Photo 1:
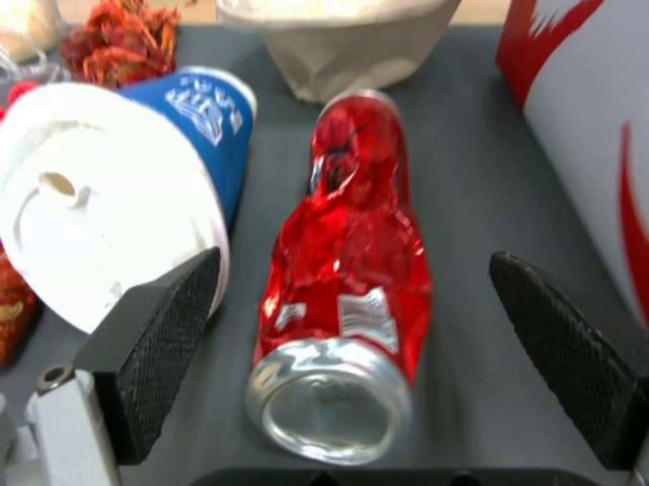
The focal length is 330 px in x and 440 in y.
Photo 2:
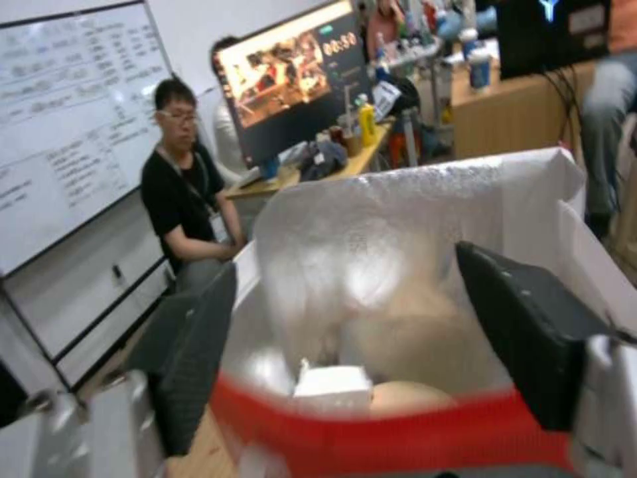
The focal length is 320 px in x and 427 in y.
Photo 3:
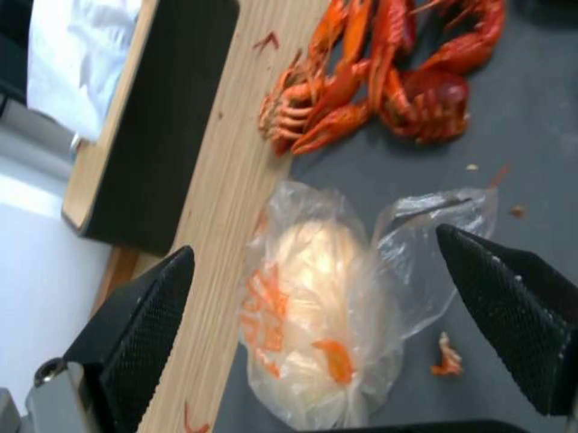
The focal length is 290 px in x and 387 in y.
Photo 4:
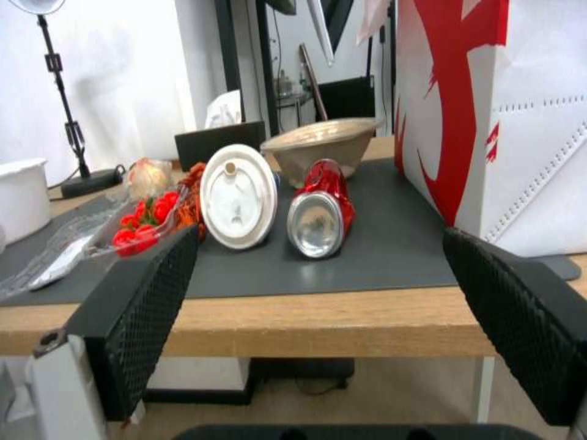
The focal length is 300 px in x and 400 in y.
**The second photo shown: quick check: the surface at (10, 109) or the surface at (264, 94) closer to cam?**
The closer one is the surface at (264, 94).

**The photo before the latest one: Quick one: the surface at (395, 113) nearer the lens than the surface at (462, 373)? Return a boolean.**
False

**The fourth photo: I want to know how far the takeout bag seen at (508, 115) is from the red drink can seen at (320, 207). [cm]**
Estimated: 15.9cm.

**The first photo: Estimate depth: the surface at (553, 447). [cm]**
12.6cm, roughly.

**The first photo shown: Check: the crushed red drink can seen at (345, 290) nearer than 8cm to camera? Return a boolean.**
False

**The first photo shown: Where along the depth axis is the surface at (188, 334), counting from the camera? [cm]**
Looks like 9.8cm.

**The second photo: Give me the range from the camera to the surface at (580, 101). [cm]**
Depth: 121.0cm.

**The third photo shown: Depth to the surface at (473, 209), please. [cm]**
I'd say 16.1cm.

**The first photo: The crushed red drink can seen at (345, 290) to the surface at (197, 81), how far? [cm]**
About 12.9cm.

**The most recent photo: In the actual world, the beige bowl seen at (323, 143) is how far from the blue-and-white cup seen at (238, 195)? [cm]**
Roughly 16.8cm in a straight line.

